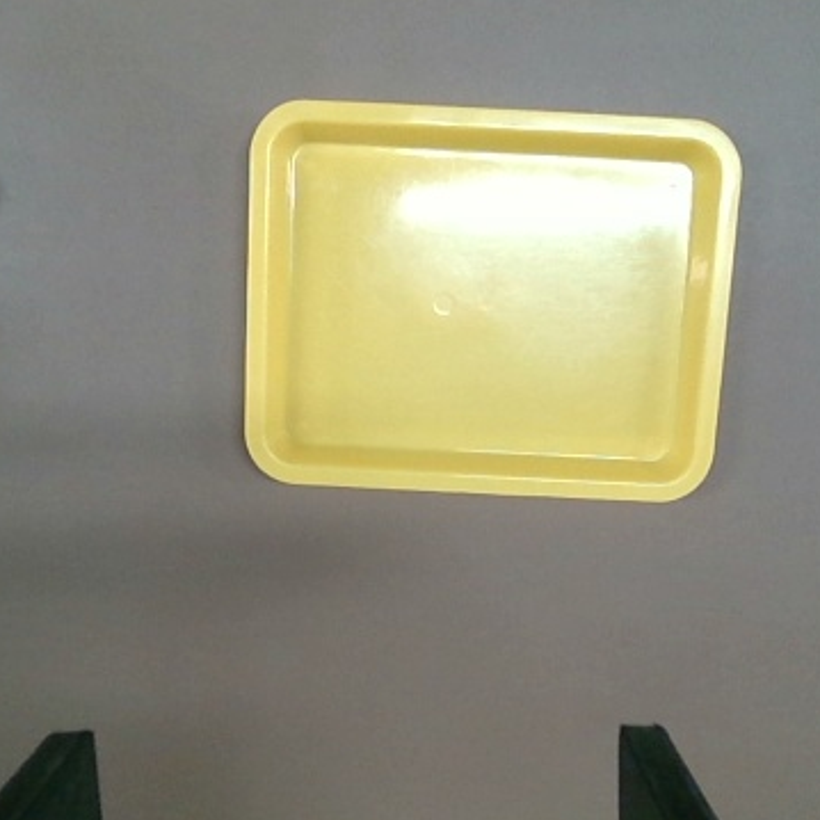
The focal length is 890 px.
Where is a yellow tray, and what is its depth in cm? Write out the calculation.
Location: (487, 291)
Edges: (250, 290), (724, 312)
Size in the image = √((724 - 250)² + (312 - 290)²) = 475 px
Real size ≈ 33.1 cm
Depth = focal length · real size / size in the image = 890 · 33.1 / 475 = 62.0 cm
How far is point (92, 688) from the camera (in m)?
0.692
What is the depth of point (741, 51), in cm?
60.8
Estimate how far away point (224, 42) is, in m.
0.615
